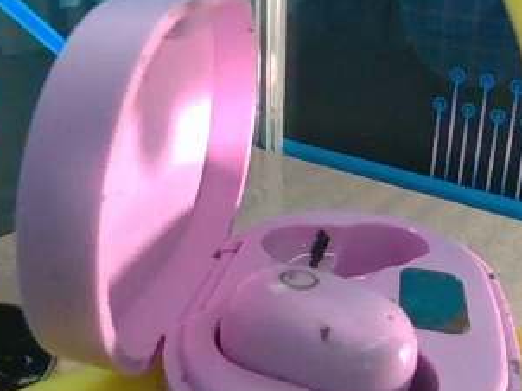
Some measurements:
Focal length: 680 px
the seated earbud near [317, 331] depth value = 6.4 cm
lens-to-small display near [431, 296] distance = 8.3 cm
physical length of the seated earbud near [317, 331] = 2.0 cm
the lilac charging case near [139, 142] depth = 7.7 cm
